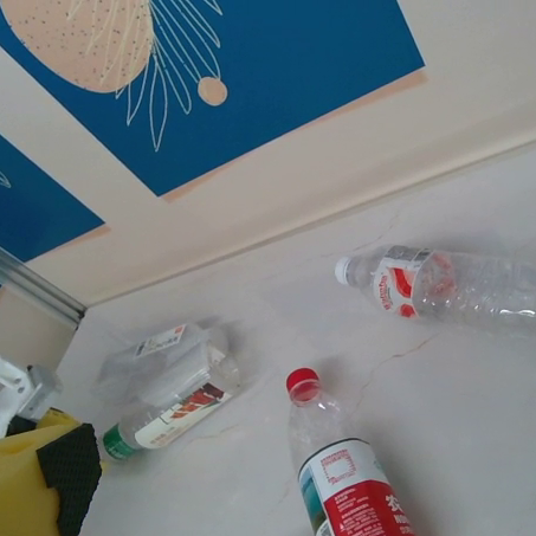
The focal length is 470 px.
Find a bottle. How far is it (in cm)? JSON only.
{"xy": [360, 523], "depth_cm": 30.6}
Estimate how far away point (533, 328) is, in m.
0.355
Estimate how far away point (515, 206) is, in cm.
47.5
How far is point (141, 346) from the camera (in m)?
0.606
